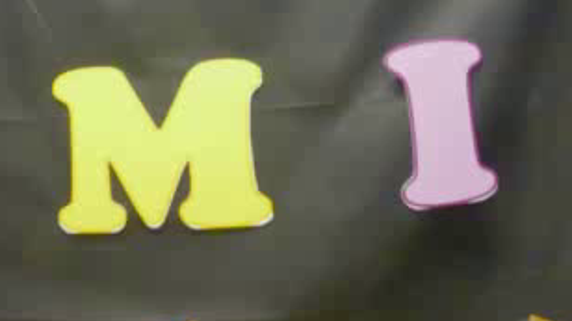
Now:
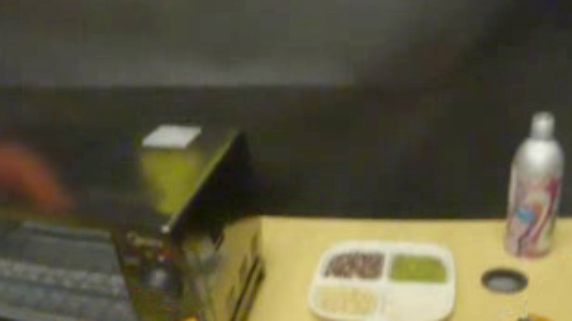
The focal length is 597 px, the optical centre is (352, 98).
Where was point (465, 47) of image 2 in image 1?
[375, 278]
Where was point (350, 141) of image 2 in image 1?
out of view
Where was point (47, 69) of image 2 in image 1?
[0, 304]
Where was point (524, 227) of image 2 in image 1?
out of view
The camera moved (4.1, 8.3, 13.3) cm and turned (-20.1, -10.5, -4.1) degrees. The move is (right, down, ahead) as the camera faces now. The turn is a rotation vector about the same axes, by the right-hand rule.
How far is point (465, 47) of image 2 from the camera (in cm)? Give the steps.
In image 1: (375, 278)
Lens distortion: too large to triangulate
Estimated depth ≈ 80.6 cm
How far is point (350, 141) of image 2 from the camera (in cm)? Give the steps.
In image 1: out of view, so can't triangulate
Estimated depth ≈ 85.6 cm
